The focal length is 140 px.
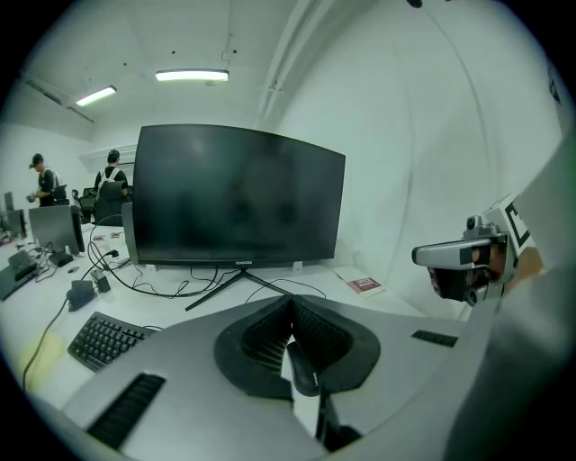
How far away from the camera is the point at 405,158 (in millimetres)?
408

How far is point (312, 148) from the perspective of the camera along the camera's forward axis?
354 mm

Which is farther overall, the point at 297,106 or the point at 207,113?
the point at 207,113

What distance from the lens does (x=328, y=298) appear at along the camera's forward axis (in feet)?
1.320

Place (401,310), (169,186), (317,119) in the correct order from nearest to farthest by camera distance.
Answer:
(169,186) < (401,310) < (317,119)

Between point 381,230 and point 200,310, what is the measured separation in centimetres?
71.0

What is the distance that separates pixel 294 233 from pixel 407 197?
459mm

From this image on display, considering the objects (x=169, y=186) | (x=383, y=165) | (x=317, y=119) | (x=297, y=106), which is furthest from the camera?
(x=297, y=106)

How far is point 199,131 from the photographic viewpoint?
244 millimetres

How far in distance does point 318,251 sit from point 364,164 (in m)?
0.537

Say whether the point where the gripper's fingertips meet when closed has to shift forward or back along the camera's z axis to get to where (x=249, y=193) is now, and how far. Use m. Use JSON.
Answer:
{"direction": "forward", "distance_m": 0.213}

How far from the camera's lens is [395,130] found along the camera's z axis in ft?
1.394

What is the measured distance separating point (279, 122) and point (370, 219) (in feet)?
9.907

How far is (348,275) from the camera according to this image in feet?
1.738

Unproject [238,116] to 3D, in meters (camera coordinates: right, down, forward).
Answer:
(-1.079, -2.410, 2.282)

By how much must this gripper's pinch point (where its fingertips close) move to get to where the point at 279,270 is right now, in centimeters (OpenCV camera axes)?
(-4.7, 10.9, 42.2)

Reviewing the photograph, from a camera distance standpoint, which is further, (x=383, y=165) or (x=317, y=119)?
(x=317, y=119)

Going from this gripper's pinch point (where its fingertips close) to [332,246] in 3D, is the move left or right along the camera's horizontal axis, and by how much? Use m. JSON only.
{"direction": "right", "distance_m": 0.142}

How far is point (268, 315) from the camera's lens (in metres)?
0.075

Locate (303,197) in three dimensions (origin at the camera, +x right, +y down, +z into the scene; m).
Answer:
(0.042, -0.093, 0.377)

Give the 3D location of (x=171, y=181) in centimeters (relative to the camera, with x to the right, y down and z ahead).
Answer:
(-27.3, -11.3, 24.7)

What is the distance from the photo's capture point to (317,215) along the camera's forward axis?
0.407 meters

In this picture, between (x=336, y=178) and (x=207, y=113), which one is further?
(x=207, y=113)

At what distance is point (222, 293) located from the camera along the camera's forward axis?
14.29 inches

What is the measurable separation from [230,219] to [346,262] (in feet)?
1.779

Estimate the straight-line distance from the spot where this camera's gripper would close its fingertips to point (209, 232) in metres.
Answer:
0.289

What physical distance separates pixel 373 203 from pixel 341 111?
738 mm
